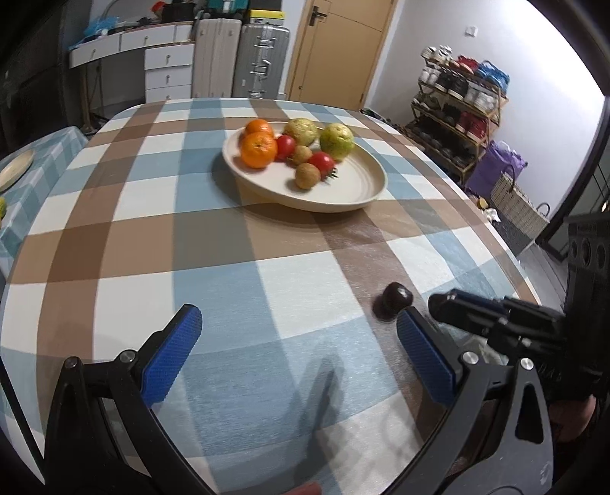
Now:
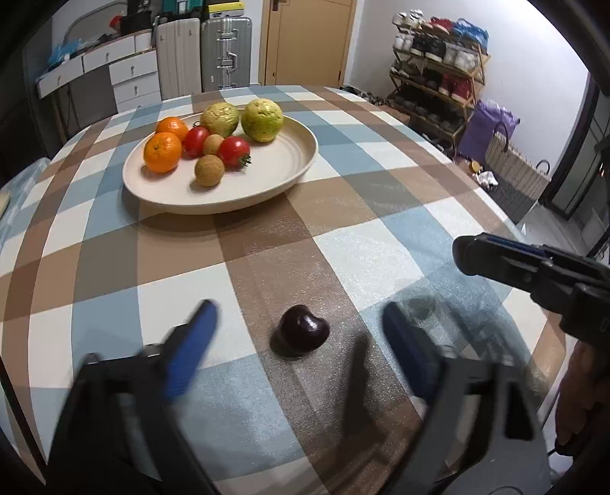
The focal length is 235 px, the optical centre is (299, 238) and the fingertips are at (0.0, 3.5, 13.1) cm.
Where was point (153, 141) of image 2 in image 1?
[251, 138]
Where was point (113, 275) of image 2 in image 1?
[224, 249]
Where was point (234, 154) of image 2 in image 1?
[324, 167]
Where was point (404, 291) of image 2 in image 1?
[444, 285]
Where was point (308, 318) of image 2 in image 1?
[404, 290]
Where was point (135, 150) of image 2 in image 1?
[228, 141]
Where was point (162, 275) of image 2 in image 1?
[278, 255]
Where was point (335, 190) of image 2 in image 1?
[394, 210]
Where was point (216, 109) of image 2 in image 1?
[303, 124]
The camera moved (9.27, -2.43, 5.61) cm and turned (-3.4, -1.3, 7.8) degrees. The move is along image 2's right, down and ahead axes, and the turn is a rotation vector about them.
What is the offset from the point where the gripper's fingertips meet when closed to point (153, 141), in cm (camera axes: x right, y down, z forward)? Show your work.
Match in image 1: (251, 138)
Lens distortion: too large to triangulate
Estimated depth ≈ 20.4 cm
Right of the camera ≈ -15.9 cm
Down from the camera ≈ -10.7 cm
Offset = (right, down, depth) - fingertips = (-15.9, -10.7, 20.4) - (0.0, 3.5, 13.1) = (-15.9, -14.2, 7.3) cm
Between the fingers? no
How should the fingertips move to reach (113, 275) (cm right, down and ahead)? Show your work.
Match in image 1: (224, 249)
Lens distortion: too large to triangulate
Estimated depth ≈ 14.7 cm
Right of the camera ≈ -15.3 cm
Down from the camera ≈ 3.0 cm
Offset = (right, down, depth) - fingertips = (-15.3, 3.0, 14.7) - (0.0, 3.5, 13.1) = (-15.3, -0.5, 1.6) cm
Between the fingers? no
